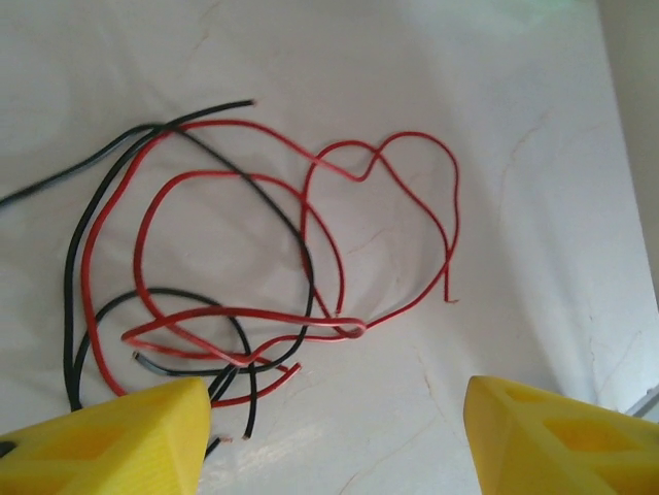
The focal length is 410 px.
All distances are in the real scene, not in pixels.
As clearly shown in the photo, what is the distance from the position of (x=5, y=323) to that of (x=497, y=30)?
1.454ft

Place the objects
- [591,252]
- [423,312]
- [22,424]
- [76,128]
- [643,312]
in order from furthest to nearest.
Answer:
[643,312], [591,252], [423,312], [76,128], [22,424]

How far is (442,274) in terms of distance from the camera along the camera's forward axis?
300mm

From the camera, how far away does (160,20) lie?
20.9 cm

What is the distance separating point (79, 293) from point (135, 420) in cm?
12.6

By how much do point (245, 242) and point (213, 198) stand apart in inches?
1.13

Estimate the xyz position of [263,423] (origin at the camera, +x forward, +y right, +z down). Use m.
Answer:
(0.211, -0.035, 0.092)

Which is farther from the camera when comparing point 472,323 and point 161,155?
point 472,323

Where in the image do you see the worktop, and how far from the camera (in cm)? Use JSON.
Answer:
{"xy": [535, 103], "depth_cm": 41.3}

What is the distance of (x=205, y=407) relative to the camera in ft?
0.30

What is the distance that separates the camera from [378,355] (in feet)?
0.85

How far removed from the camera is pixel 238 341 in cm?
21.0

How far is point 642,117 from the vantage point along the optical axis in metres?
0.56

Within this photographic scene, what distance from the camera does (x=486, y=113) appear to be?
36.1cm

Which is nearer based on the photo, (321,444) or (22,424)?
(22,424)

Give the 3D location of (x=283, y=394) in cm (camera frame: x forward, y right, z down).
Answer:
(21.9, -2.5, 8.0)

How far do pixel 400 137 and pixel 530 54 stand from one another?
23.7 cm

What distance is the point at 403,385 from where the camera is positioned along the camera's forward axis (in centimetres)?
26.7
